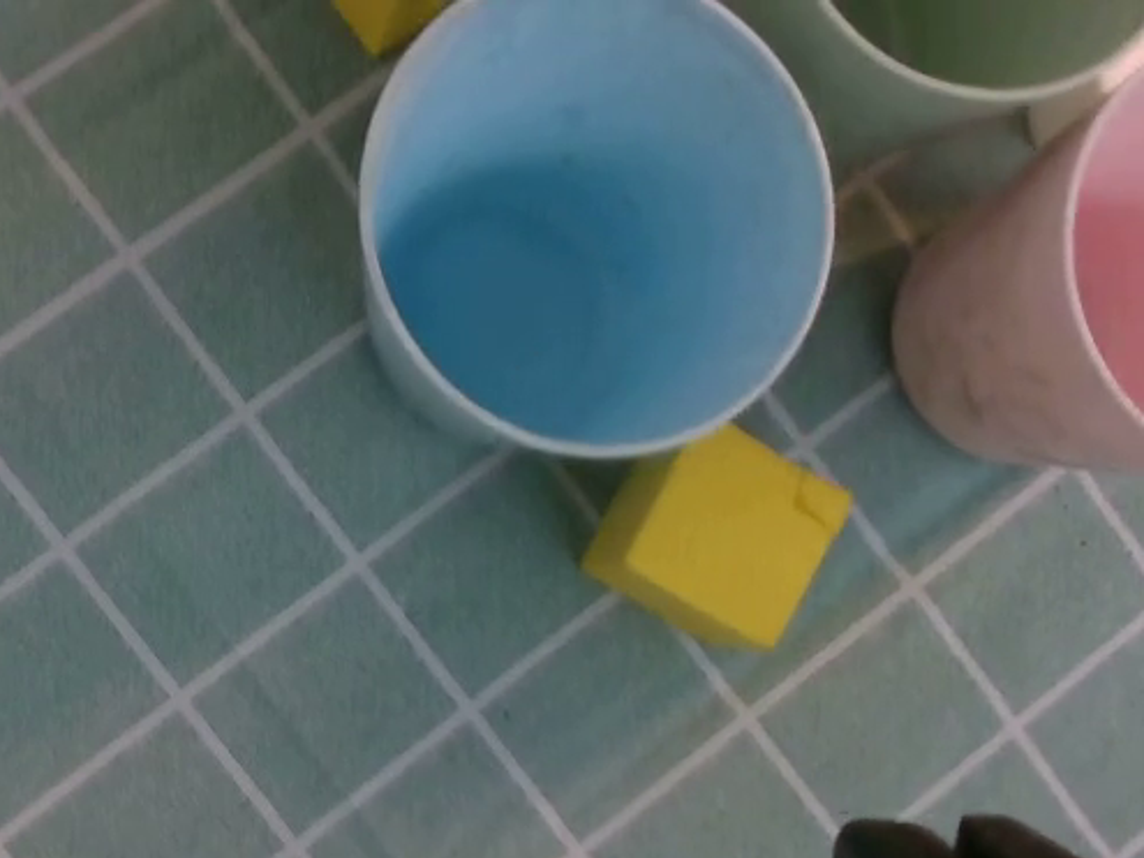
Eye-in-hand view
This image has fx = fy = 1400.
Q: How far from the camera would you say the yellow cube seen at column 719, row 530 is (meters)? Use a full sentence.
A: In camera coordinates, the yellow cube seen at column 719, row 530 has a depth of 0.275 m.
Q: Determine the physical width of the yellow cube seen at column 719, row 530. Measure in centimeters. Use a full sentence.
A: The width of the yellow cube seen at column 719, row 530 is 4.2 cm.
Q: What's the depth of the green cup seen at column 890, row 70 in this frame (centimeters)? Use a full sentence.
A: The z-distance from the camera to the green cup seen at column 890, row 70 is 23.1 cm.
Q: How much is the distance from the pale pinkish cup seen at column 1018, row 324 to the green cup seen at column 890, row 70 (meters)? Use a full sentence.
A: The vector from the pale pinkish cup seen at column 1018, row 324 to the green cup seen at column 890, row 70 has a length of 0.054 m.
